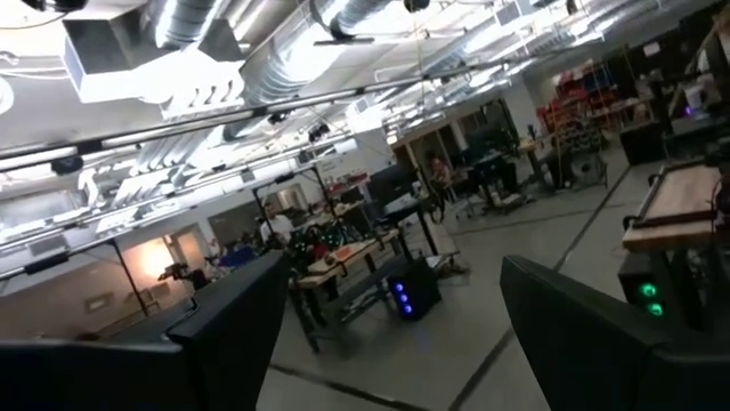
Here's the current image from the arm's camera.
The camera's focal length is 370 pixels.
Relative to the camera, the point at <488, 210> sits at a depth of 6.40 m.
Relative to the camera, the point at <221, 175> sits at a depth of 5.52 m.
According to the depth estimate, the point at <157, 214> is 5.33 m from the camera.
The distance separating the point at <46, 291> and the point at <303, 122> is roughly 4.01 m.
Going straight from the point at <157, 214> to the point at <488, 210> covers 5.25 m.
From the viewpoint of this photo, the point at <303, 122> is 5.52 m away.
